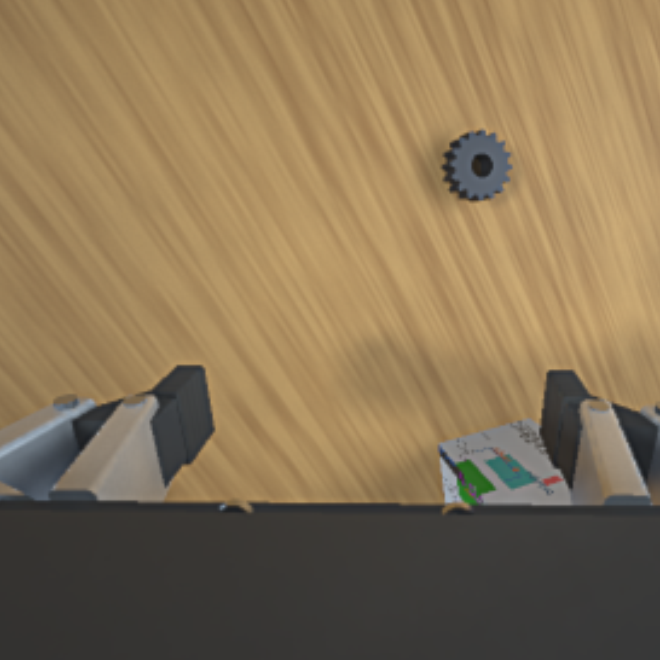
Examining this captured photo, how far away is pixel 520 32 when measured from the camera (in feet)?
0.593

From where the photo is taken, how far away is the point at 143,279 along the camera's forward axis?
0.186m

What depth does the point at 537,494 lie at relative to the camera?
0.160 m

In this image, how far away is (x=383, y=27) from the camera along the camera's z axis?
17.6cm

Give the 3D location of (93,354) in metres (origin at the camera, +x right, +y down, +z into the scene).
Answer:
(-0.079, 0.008, 0.189)

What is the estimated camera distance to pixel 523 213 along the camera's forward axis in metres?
0.196

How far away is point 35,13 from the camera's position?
0.546 ft

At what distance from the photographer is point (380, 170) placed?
0.186 meters

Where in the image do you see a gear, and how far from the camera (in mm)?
[487,160], 183 mm

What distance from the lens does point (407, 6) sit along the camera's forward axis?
17.5 cm
